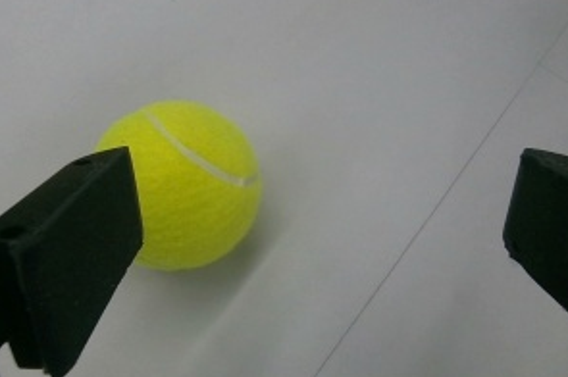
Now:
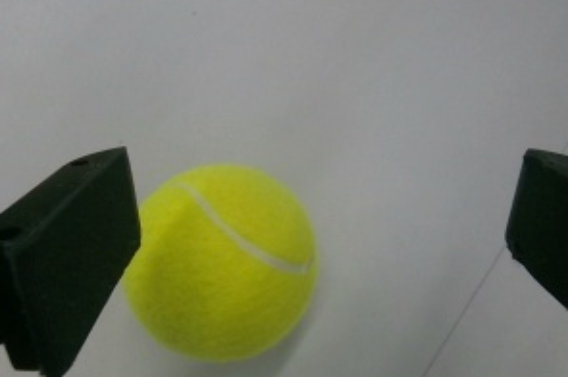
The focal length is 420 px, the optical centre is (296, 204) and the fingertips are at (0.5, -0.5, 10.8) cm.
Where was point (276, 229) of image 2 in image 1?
[222, 147]
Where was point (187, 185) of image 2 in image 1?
[150, 114]
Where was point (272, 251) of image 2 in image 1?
[217, 163]
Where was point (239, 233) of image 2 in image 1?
[189, 148]
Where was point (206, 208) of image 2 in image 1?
[163, 129]
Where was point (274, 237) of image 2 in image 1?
[220, 153]
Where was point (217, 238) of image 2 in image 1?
[172, 153]
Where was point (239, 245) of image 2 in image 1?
[190, 159]
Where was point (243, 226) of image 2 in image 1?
[193, 142]
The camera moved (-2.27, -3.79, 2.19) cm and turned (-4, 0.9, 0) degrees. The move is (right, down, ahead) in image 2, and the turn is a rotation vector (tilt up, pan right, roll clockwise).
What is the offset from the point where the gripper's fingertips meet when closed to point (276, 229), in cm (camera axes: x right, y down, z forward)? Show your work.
Same point in image 1: (222, 147)
Lens distortion: small
Corrected for the turn = (222, 147) rotated by (4, -0.9, 0) degrees = (214, 117)
Parallax in y = 117 - 229 = -112 px
Pixels from centre = 117 - 204 = -87 px
Depth = (focal length * move down - pixels from centre * move ahead) / parallax = (420 * (-3.79) - (-87) * 2.19) / (-112) = (-1591.8 - (-190.53)) / (-112) = -1401.27 / (-112) = 12.5 cm
Right of the camera = (x - centre x) * depth / focal length = (276 - 296) * 12.5 / 420 = -0.6 cm
Down from the camera = (y - centre y) * depth / focal length = (229 - 204) * 12.5 / 420 = 0.7 cm
Offset = (right, down, depth) - fingertips = (-0.6, 0.7, 12.5) - (0.5, -0.5, 10.8) = (-1.1, 1.2, 1.7) cm
Would closing now pinch that exact spot? maybe
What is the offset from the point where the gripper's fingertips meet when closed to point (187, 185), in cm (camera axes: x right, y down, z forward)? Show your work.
Same point in image 1: (150, 114)
Lens distortion: small
Corrected for the turn = (150, 114) rotated by (4, -0.9, 0) degrees = (140, 82)
Parallax in y = 82 - 185 = -103 px
Pixels from centre = 82 - 204 = -122 px
Depth = (focal length * move down - pixels from centre * move ahead) / parallax = (420 * (-3.79) - (-122) * 2.19) / (-103) = (-1591.8 - (-267.18)) / (-103) = -1324.62 / (-103) = 12.9 cm
Right of the camera = (x - centre x) * depth / focal length = (187 - 296) * 12.9 / 420 = -3.3 cm
Down from the camera = (y - centre y) * depth / focal length = (185 - 204) * 12.9 / 420 = -0.6 cm
Offset = (right, down, depth) - fingertips = (-3.3, -0.6, 12.9) - (0.5, -0.5, 10.8) = (-3.8, -0.1, 2.1) cm
Would closing now pinch that exact spot? no
